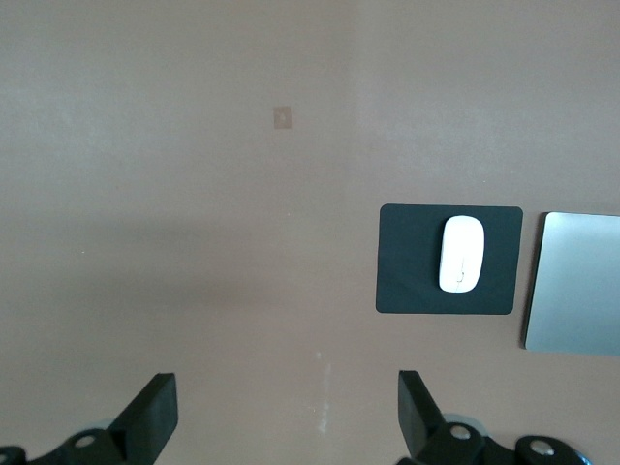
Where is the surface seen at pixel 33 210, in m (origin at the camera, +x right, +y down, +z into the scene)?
(-0.398, -0.037, 0.529)

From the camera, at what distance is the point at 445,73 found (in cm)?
50.8

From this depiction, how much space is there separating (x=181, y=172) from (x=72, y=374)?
0.35 m

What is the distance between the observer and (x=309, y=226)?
1.770ft

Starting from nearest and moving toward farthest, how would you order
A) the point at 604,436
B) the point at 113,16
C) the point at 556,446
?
the point at 556,446 → the point at 113,16 → the point at 604,436

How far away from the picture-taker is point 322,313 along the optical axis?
0.56 meters

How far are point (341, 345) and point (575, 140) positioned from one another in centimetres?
44.7

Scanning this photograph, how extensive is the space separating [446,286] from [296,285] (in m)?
0.22

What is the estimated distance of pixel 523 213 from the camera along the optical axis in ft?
1.78

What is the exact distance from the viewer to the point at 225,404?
579mm

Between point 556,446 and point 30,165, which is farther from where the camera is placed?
point 30,165

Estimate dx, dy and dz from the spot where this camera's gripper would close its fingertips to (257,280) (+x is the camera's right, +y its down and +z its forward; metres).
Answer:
(-0.071, 0.002, 0.386)

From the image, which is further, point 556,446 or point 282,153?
point 282,153

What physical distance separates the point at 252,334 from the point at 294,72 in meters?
0.38

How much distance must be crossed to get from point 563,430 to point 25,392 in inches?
33.27

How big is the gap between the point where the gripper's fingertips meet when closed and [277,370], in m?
0.43

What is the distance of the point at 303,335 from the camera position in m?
0.56

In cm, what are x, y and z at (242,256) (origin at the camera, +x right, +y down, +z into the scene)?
(-10.2, 2.8, 54.4)

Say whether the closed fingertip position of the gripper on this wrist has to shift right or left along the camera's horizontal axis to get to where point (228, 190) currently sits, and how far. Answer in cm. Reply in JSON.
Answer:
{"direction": "left", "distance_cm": 10.9}

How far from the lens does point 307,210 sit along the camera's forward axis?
1.760 ft

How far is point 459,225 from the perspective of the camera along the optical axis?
537 millimetres

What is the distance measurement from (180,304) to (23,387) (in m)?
0.28

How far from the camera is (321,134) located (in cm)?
52.0

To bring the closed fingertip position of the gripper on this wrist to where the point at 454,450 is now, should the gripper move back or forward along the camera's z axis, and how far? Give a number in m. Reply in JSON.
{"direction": "back", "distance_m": 0.069}

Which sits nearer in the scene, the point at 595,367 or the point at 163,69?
the point at 163,69

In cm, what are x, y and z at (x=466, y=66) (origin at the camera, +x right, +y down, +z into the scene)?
(20.9, -23.2, 50.7)

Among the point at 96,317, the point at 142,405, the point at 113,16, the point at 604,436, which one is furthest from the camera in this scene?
the point at 604,436
